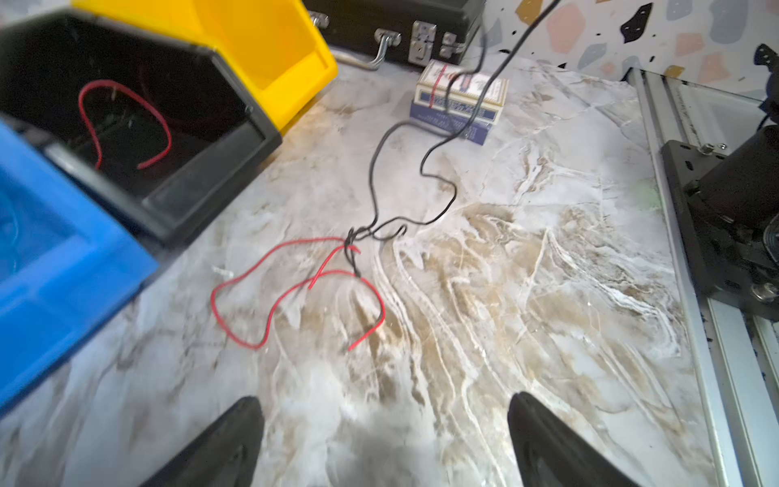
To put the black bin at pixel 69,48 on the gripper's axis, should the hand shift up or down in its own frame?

For pointing at the black bin at pixel 69,48, the required vertical shift in the gripper frame is up.

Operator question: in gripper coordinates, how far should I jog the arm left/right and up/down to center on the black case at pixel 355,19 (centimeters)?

To line the gripper up with the black case at pixel 355,19 in its own frame, it should move 3.8 cm to the left and 18.3 cm up.

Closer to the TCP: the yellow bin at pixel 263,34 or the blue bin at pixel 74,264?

The blue bin.

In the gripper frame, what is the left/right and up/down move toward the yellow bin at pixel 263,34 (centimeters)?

Shift 12.6 cm to the left and 15.0 cm up.

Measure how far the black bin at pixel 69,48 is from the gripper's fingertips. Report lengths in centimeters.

That's about 33.3 cm.

